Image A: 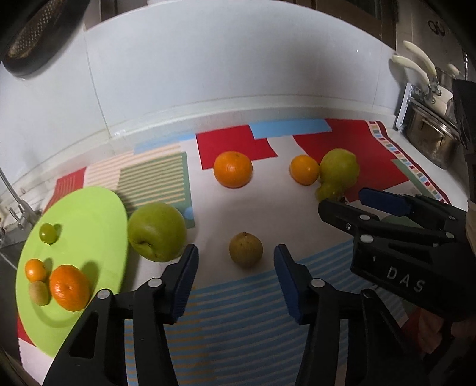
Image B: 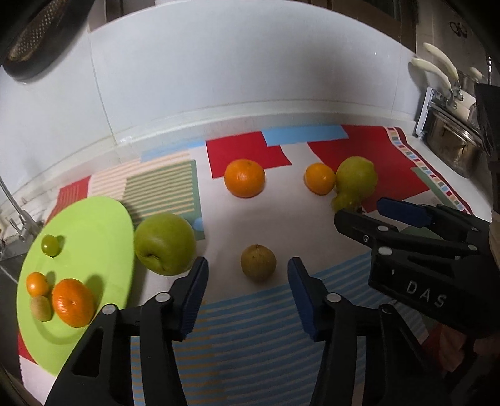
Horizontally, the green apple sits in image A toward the left.
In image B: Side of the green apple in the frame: left.
